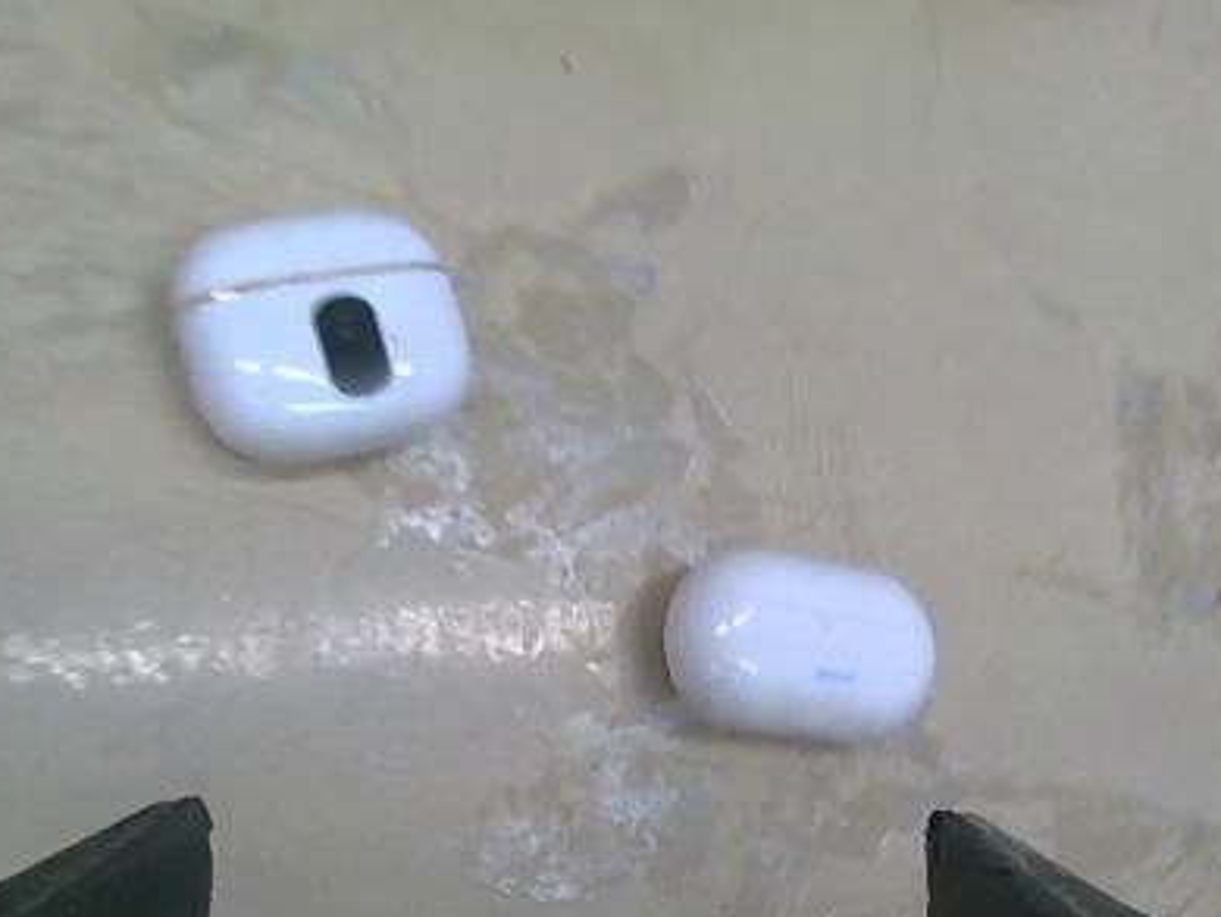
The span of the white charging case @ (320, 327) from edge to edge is 0.05 m.
